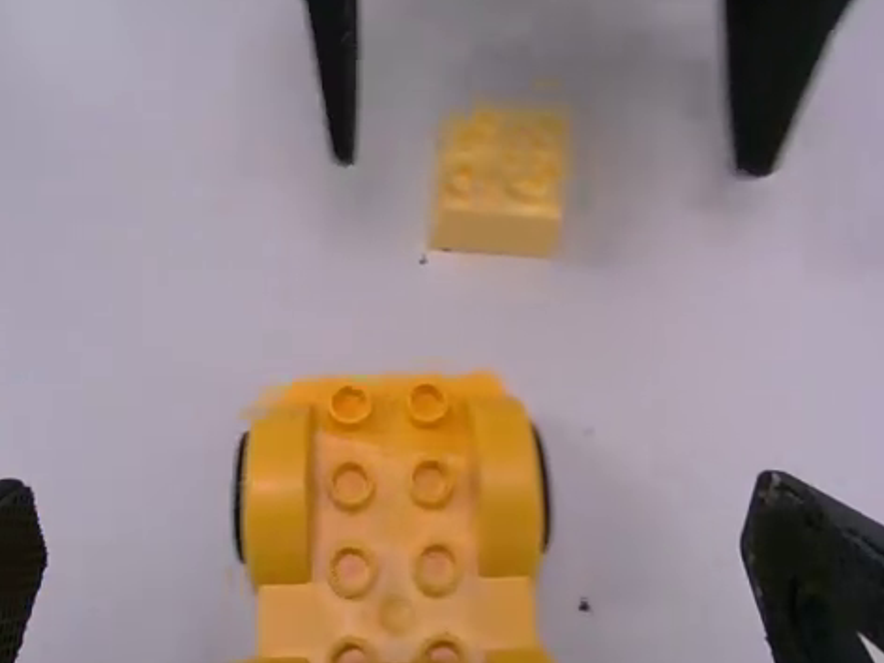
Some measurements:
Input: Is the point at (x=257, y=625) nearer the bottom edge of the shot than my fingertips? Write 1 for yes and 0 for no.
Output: 1
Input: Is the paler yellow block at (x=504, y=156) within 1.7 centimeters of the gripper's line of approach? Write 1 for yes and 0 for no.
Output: 0
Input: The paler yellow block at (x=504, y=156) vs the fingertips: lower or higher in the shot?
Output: higher
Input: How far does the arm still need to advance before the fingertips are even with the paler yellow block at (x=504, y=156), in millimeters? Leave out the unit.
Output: 114
